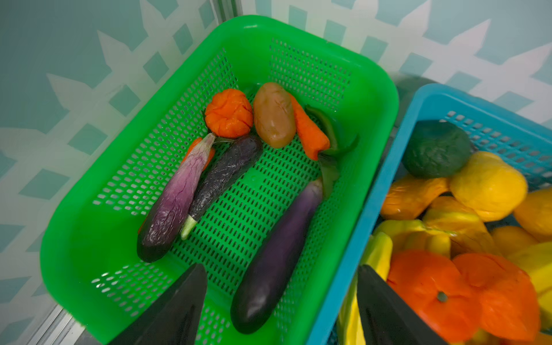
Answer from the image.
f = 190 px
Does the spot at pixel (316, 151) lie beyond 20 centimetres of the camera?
Yes
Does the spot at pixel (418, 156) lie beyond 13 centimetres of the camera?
Yes
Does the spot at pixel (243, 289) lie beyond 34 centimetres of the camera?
No
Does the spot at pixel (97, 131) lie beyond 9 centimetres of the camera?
Yes
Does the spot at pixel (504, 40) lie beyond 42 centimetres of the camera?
No
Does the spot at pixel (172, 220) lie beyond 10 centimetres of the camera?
Yes
